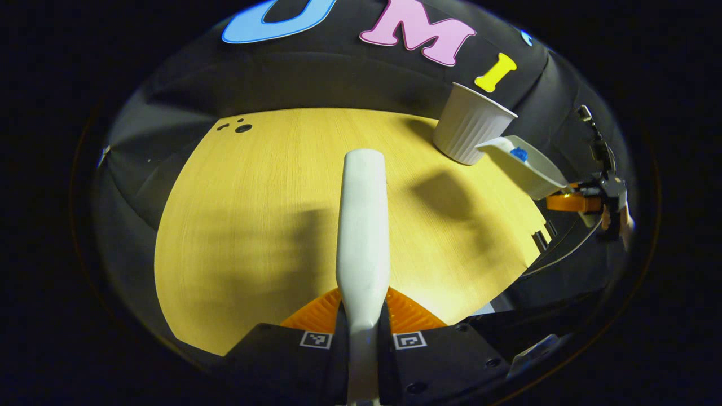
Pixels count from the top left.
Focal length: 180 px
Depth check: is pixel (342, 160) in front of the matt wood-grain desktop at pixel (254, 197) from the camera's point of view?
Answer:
No.
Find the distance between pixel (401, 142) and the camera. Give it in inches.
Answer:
It's 18.6 in away.
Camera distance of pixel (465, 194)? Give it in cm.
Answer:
38.3 cm or so.
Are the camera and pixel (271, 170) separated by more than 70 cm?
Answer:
No.
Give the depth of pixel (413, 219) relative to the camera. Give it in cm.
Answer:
The camera is 30.7 cm from pixel (413, 219).
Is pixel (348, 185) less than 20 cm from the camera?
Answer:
Yes.
